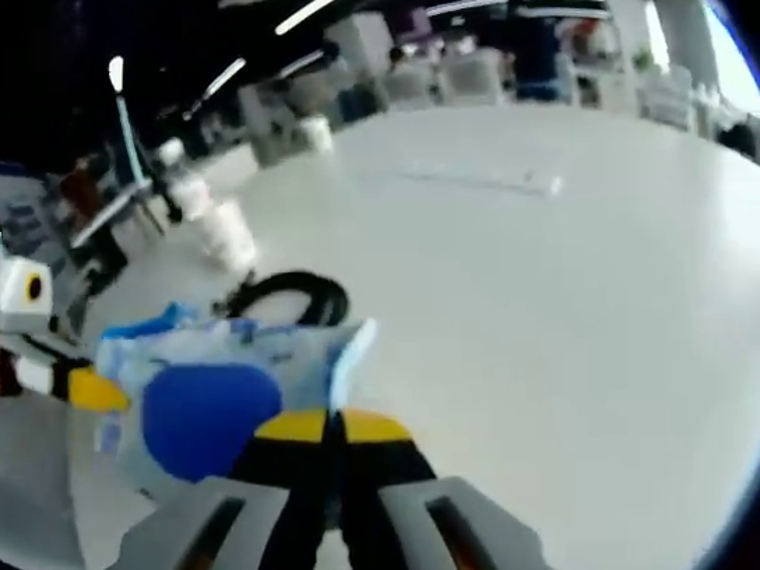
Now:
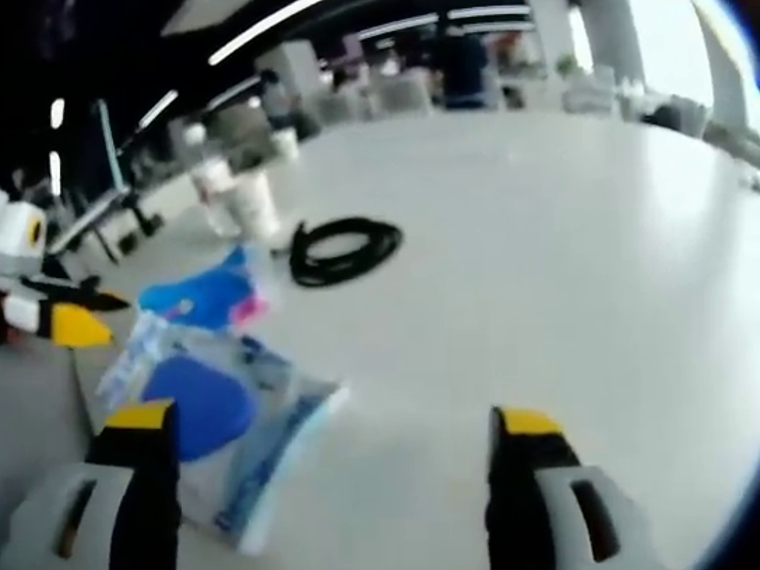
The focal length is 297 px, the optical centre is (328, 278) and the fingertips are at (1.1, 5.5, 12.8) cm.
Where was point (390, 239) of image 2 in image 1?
[334, 304]
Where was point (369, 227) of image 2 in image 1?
[314, 284]
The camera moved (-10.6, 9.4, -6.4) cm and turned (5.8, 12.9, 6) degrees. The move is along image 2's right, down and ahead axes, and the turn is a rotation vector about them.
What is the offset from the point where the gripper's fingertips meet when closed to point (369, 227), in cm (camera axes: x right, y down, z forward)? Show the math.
Match in image 1: (314, 284)
Lens distortion: small
Corrected for the turn = (314, 284) rotated by (-5.8, -12.9, -6) degrees = (247, 320)
Shift in x = 247 − 369 = -122 px
Pixels from centre = 247 − 328 = -81 px
Depth = (focal length × move right − pixels from centre × move ahead) ÷ shift = (297 × (-10.6) − (-81) × (-6.4)) ÷ (-122) = (-3148.2 − 518.4) ÷ (-122) = -3666.6 ÷ (-122) = 30.1 cm
Right of the camera = (x − centre x) × depth ÷ focal length = (369 − 328) × 30.1 ÷ 297 = 4.2 cm
Down from the camera = (y − centre y) × depth ÷ focal length = (227 − 278) × 30.1 ÷ 297 = -5.2 cm
Offset = (right, down, depth) − fingertips = (4.2, -5.2, 30.1) − (1.1, 5.5, 12.8) = (3.1, -10.7, 17.3) cm
If I closed now, would that point be between the fingertips? no
